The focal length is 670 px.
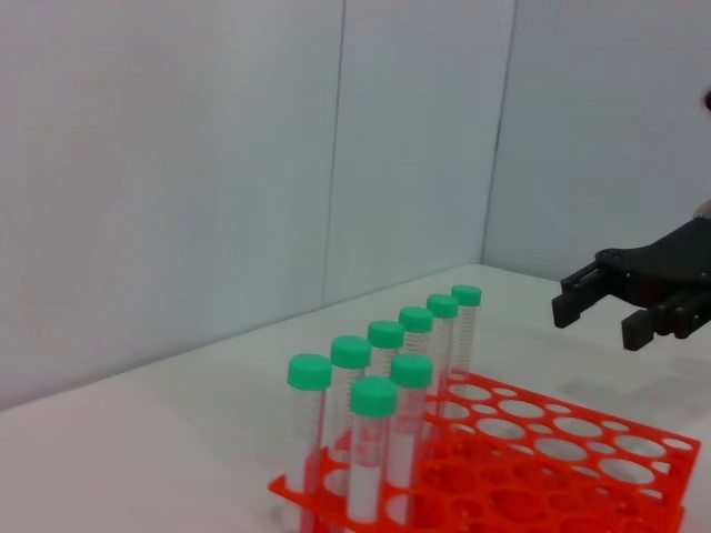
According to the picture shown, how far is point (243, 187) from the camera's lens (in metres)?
0.644

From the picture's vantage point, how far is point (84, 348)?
551 mm

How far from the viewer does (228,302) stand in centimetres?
66.3

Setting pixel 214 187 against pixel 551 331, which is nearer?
pixel 214 187

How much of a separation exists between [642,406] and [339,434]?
348 mm

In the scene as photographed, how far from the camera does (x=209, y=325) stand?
650 mm

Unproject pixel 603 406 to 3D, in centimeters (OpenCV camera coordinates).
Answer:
(21.9, 11.8, 58.5)

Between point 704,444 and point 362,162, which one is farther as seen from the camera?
point 362,162

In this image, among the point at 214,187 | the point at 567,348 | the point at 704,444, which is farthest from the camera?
the point at 567,348

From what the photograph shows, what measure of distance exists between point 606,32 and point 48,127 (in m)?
0.736

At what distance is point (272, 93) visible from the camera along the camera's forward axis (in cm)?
64.6

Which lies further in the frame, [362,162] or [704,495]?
[362,162]

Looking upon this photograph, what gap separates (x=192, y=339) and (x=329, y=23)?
342mm

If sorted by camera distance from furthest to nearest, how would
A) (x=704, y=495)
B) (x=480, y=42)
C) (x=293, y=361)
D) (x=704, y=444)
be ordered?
(x=480, y=42), (x=704, y=444), (x=704, y=495), (x=293, y=361)

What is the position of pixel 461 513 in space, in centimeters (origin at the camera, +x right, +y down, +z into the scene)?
(5.6, 12.0, 33.4)

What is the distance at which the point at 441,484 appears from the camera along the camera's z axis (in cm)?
36.2

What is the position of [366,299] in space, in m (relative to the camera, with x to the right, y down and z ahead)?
(0.022, 0.037, 0.826)

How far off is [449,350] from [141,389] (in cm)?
25.5

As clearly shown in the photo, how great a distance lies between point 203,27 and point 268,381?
0.303m

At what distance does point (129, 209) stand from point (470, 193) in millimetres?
573

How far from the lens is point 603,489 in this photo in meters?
0.359

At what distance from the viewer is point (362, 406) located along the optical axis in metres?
0.295

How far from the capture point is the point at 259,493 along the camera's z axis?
0.420 m
